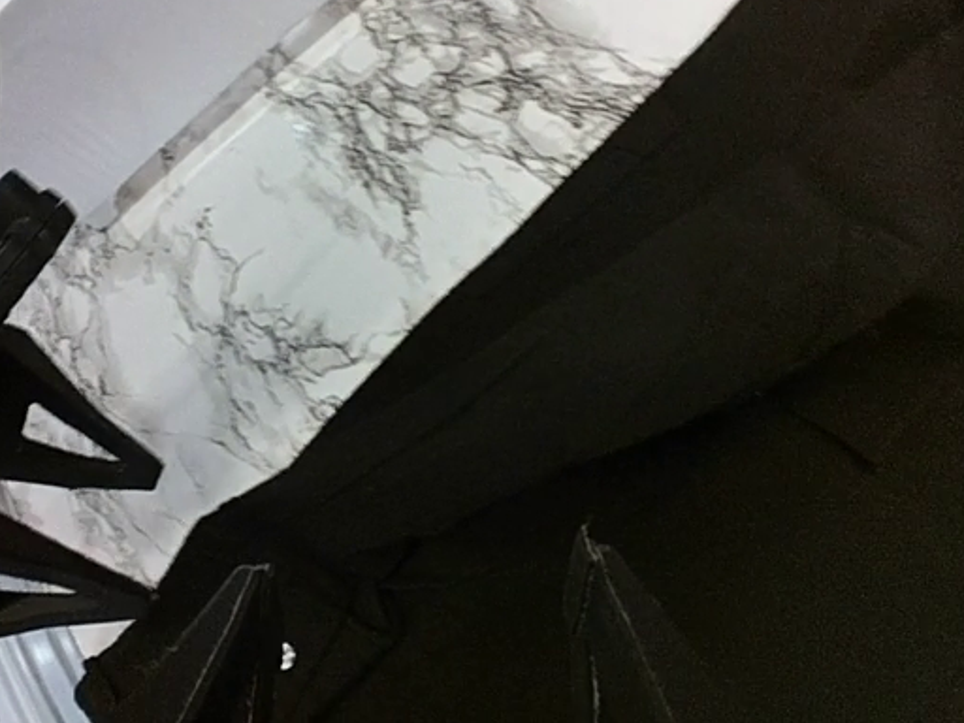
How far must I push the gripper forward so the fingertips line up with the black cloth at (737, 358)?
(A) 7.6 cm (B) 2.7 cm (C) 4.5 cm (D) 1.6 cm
(A)
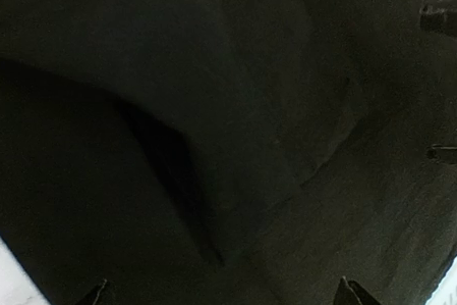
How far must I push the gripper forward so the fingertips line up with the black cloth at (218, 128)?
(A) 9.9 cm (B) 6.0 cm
(B)
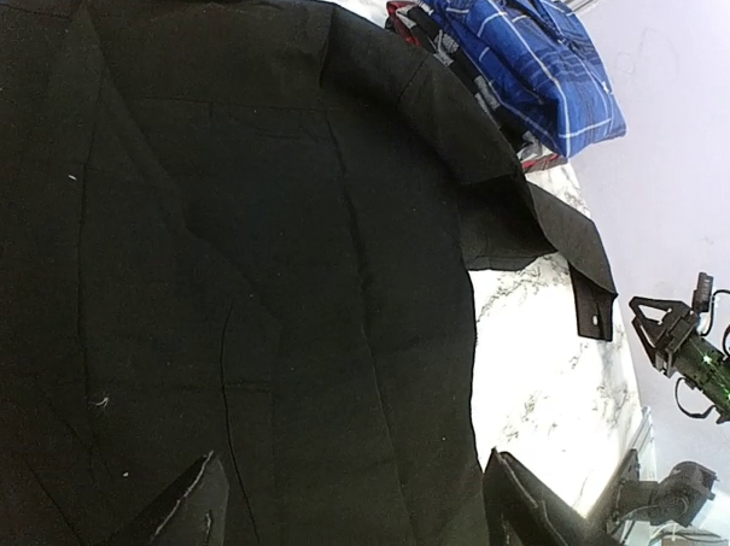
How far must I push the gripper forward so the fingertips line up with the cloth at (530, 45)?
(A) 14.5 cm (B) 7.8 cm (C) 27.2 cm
(C)
